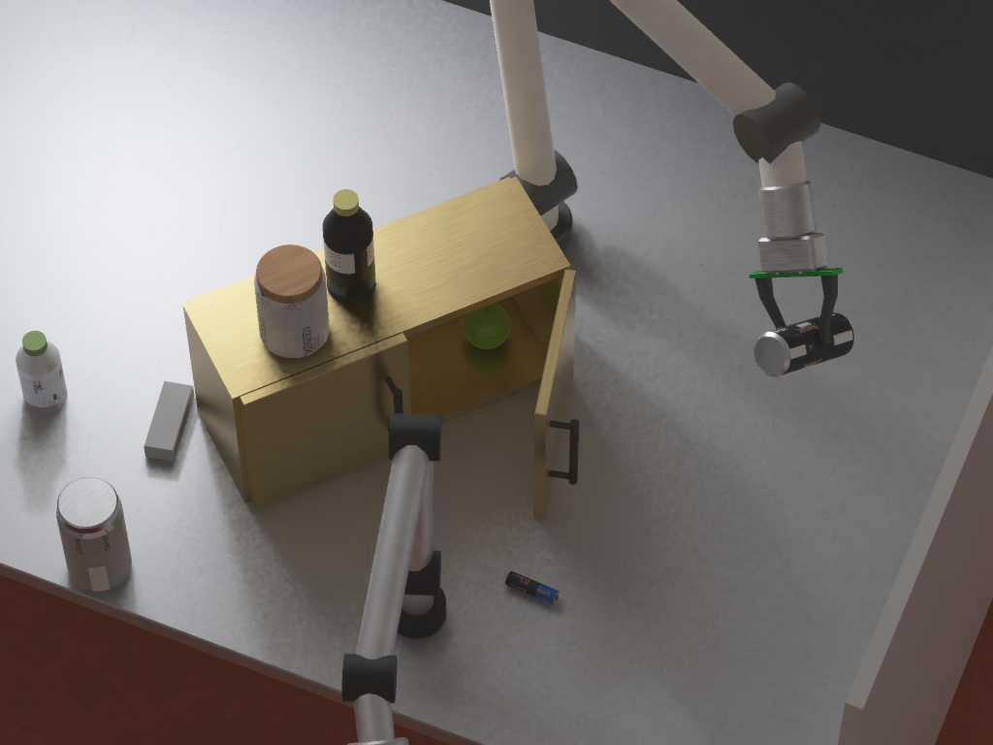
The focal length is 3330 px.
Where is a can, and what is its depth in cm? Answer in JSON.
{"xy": [802, 345], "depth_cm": 386.5}
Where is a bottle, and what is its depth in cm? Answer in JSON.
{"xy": [349, 250], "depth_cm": 392.2}
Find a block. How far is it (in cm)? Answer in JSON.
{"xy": [169, 421], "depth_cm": 416.8}
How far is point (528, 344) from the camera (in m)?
4.244
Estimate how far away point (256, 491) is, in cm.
409.0
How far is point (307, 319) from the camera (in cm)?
390.5
